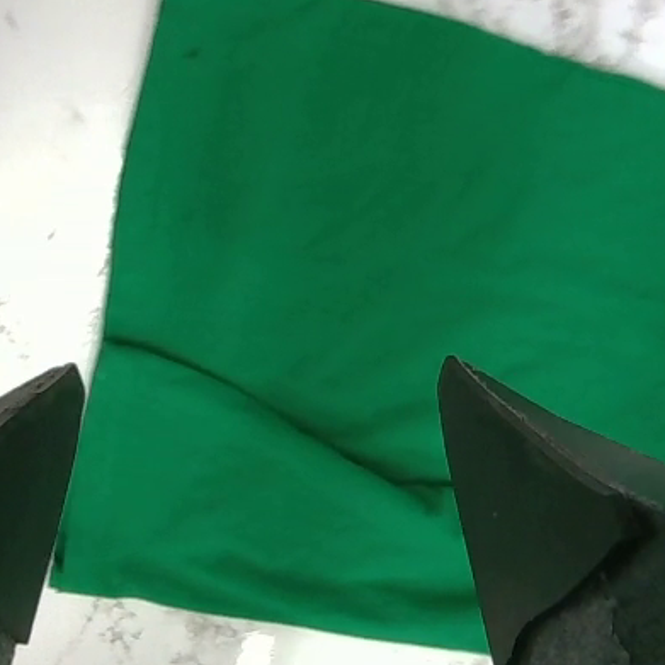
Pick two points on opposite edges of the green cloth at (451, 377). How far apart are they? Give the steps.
Real size ≈ 31.0 cm
Endpoints: (406, 640), (510, 43)
Size in pixels = √((510 − 406)² + (640 − 43)²) = 606 px
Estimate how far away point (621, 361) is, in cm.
33.9
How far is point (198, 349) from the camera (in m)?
0.32
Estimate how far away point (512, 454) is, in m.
0.10
